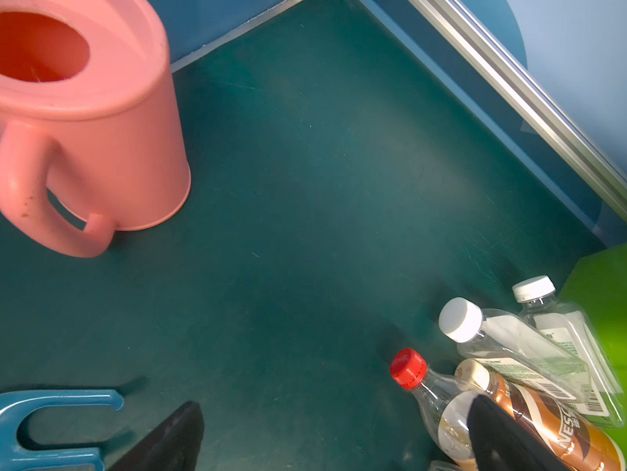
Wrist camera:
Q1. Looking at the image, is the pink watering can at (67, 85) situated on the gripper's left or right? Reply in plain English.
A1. Left, no doubt.

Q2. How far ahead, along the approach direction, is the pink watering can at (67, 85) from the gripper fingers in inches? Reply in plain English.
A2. Approximately 3.0 inches.

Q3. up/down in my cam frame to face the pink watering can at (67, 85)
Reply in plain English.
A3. Up, in the image.

